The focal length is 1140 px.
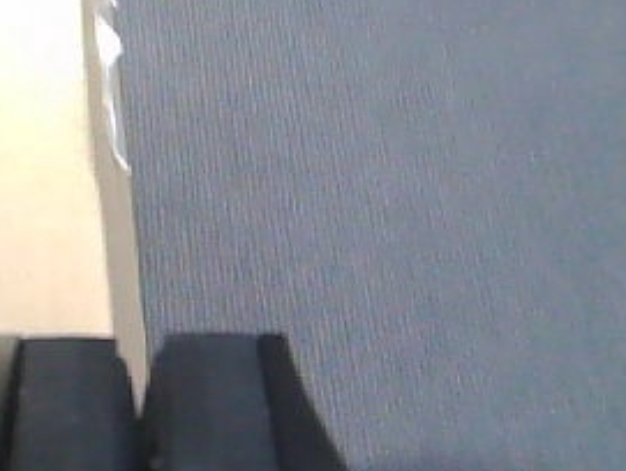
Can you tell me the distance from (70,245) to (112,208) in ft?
0.086

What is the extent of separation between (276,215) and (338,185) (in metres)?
0.025

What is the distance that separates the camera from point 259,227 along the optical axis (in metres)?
0.386

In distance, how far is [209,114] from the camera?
0.399 meters

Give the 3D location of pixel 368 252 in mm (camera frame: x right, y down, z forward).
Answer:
(18, 5, 392)

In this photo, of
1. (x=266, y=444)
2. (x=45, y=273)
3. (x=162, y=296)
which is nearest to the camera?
(x=266, y=444)

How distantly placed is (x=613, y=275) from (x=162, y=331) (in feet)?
0.502

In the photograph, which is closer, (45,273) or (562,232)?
(45,273)

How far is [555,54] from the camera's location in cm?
43.3

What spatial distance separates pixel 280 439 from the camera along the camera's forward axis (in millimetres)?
99

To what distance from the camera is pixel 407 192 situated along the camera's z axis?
0.403 meters

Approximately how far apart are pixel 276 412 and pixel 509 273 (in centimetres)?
30.4

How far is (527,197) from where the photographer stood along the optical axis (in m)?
0.410

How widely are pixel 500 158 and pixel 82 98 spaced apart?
23.8 cm

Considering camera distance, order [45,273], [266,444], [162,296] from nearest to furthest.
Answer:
[266,444], [45,273], [162,296]

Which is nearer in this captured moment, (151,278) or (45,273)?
(45,273)

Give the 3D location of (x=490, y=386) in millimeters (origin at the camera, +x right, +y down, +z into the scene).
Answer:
(54, 46, 384)

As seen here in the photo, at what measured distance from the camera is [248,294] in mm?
379

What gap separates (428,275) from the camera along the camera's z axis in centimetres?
39.5

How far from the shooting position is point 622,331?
1.297 ft

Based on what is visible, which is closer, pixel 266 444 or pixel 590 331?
pixel 266 444

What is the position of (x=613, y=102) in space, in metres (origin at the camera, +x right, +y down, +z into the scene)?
(0.105, -0.048, 0.427)

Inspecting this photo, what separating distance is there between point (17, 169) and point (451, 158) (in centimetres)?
24.2
